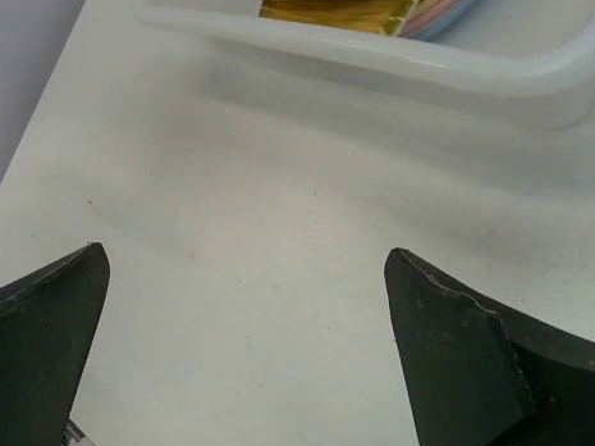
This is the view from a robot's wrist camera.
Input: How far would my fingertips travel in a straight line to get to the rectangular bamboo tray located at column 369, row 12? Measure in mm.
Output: About 265mm
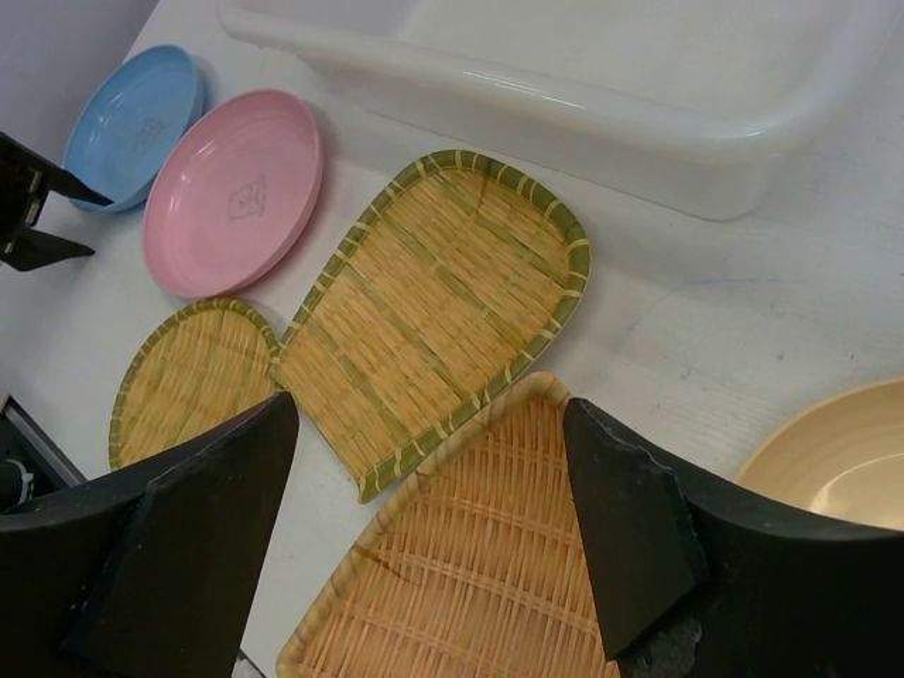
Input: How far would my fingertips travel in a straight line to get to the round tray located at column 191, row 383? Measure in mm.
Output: About 359mm
